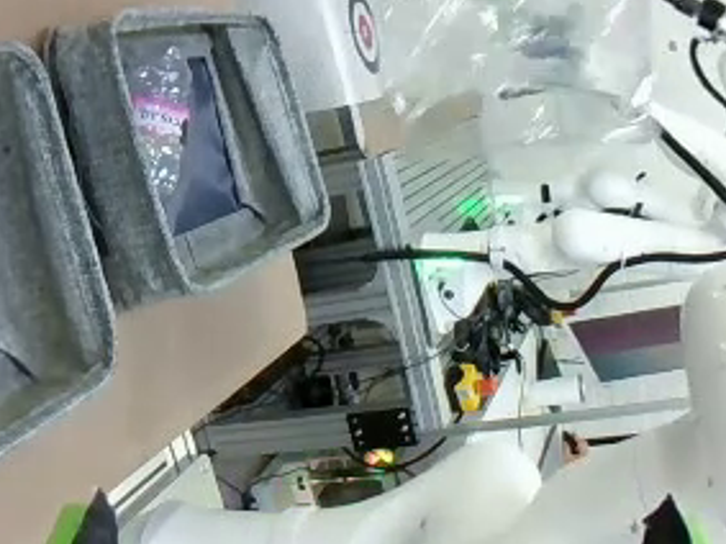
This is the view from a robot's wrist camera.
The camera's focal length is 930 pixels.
- Say which is nearer to the lens: the spot at pixel (316, 306) or the spot at pixel (178, 34). Answer in a sentence.
- For the spot at pixel (316, 306) versus the spot at pixel (178, 34), closer to the camera is the spot at pixel (178, 34).
- Which one is more distant from the lens: the spot at pixel (380, 509) or the spot at pixel (463, 342)? Answer in a sentence.
- Looking at the spot at pixel (380, 509) and the spot at pixel (463, 342), the one further back is the spot at pixel (463, 342).
- Is the camera closer to the spot at pixel (350, 229) than to the spot at pixel (91, 350)? (yes/no)
- No
- Checking: how far is the spot at pixel (168, 419) from my camera right now? (in millimeters) Answer in a sentence.
- As far as I can tell, the spot at pixel (168, 419) is 762 millimeters from the camera.
